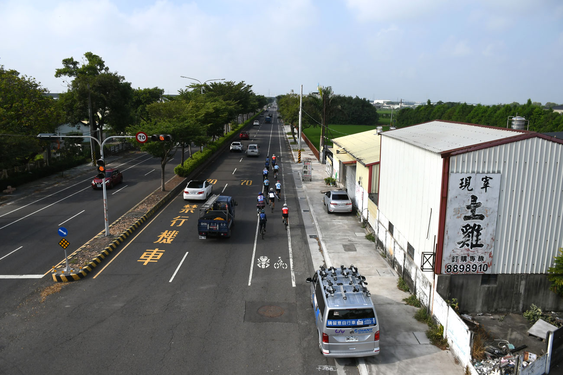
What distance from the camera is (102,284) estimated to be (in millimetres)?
15891

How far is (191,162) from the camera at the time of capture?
40.4 metres

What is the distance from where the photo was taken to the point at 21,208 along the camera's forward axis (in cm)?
2759

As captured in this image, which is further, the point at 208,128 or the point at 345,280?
the point at 208,128

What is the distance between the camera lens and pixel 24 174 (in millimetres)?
36094

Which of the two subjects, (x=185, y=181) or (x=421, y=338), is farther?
(x=185, y=181)

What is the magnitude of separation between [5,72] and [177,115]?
17.1 meters

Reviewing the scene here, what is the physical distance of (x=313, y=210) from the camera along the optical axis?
2800cm

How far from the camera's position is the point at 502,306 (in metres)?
13.4

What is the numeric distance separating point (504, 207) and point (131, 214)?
21.2 meters

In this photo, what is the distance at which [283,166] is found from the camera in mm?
48312

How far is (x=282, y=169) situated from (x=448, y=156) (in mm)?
34497

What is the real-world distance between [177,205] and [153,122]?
9.06 meters

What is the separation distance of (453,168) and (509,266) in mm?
4030

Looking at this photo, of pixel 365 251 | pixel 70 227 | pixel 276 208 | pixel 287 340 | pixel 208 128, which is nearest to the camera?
pixel 287 340

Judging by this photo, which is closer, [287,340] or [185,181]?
[287,340]

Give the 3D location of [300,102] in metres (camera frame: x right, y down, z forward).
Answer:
(2.63, -11.56, 53.62)

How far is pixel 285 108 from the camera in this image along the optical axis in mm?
71375

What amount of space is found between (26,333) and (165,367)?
5.09 meters

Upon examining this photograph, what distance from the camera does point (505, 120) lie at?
242 feet

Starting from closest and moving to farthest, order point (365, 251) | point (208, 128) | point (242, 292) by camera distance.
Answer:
point (242, 292), point (365, 251), point (208, 128)

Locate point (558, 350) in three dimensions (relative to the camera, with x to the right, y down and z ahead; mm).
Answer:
(7573, 4463, 10727)

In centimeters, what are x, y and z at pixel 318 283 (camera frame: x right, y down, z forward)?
(119, 307, 1252)
